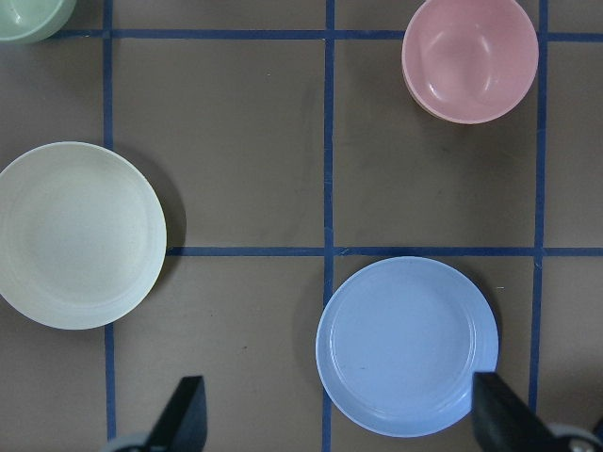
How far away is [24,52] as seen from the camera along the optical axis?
1.572 feet

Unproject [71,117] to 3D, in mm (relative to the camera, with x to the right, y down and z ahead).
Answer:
(-257, -120, 483)

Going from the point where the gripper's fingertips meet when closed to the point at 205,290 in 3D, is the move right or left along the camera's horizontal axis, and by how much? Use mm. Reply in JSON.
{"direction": "left", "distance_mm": 122}

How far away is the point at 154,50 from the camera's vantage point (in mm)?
481

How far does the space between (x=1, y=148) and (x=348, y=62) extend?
396 millimetres

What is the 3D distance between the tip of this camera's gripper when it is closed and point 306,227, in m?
0.338

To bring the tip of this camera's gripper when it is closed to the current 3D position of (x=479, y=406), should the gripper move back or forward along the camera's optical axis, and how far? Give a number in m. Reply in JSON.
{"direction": "back", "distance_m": 0.019}

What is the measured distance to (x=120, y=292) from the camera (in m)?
0.482

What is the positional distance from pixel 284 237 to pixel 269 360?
14.1 centimetres

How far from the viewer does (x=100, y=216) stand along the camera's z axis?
18.98 inches

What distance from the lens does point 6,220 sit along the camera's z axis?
0.473 m

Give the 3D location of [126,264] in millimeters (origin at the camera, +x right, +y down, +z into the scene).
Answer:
(-195, 42, 484)

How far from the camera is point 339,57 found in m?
0.484

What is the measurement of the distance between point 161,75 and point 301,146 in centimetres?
17.2

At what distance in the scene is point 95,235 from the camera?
19.01 inches

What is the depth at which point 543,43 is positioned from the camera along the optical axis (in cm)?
48.6

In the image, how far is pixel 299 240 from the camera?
494 millimetres

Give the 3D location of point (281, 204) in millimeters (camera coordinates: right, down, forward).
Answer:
(-25, -24, 491)

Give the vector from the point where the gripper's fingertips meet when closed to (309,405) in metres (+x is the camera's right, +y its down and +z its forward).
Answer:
(-0.005, 0.148, 0.343)

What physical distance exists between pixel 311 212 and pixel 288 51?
0.589ft

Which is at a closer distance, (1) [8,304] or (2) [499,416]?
(2) [499,416]

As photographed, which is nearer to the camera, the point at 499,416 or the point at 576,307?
the point at 499,416

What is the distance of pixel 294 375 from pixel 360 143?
0.897 ft

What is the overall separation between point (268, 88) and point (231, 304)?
9.64 inches

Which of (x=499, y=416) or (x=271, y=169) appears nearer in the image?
(x=499, y=416)
